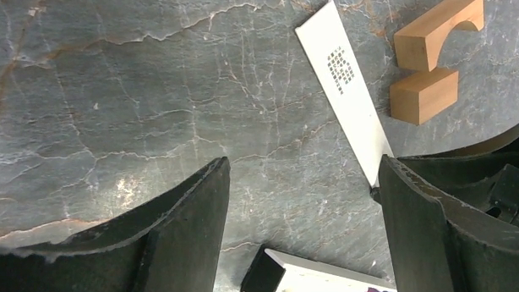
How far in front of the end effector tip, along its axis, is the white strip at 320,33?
The white strip at 320,33 is 8.4 centimeters ahead.

